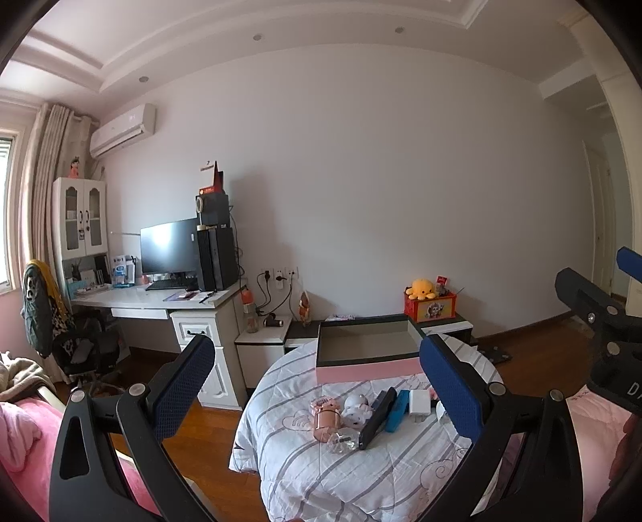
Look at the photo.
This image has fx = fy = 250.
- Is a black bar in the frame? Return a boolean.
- True
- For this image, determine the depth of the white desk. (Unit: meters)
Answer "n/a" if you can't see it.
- 1.24 m.
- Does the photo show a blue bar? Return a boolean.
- True
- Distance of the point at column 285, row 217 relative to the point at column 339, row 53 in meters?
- 1.43 m.
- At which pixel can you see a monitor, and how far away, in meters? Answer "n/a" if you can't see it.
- column 169, row 250, 1.52 m
